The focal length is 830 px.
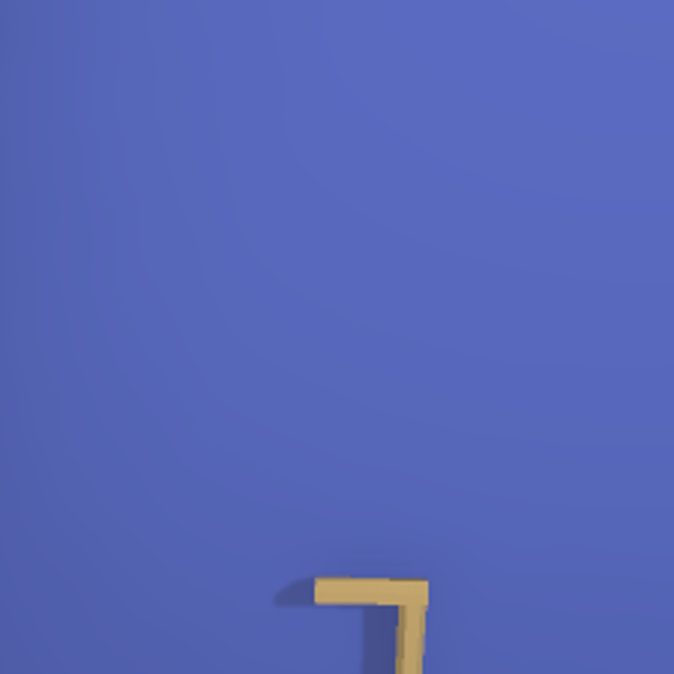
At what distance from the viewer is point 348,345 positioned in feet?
0.356

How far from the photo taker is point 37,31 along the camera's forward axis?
0.095 meters

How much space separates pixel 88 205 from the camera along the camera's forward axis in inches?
4.03

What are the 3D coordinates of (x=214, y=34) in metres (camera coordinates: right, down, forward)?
(-0.013, -0.032, 0.095)

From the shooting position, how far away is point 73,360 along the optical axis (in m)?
0.110

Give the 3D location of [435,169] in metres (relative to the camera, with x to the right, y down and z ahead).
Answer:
(0.011, -0.018, 0.100)

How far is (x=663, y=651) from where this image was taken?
0.127 meters

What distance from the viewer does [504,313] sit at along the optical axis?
106 millimetres

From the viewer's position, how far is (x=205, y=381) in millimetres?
111

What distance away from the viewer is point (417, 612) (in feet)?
0.395
